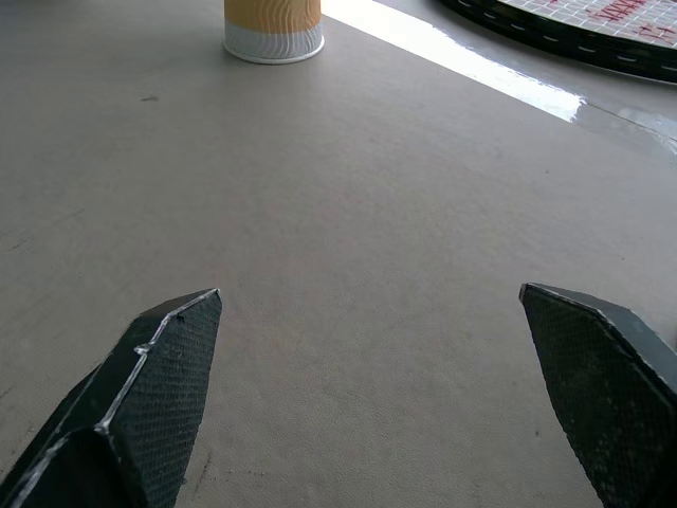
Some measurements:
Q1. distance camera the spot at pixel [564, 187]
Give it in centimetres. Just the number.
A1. 19.6

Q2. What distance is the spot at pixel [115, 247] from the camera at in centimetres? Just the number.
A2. 16.1

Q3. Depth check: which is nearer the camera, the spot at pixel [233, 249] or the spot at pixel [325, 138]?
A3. spot at pixel [233, 249]

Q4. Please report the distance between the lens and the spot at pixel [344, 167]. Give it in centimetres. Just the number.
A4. 20.1

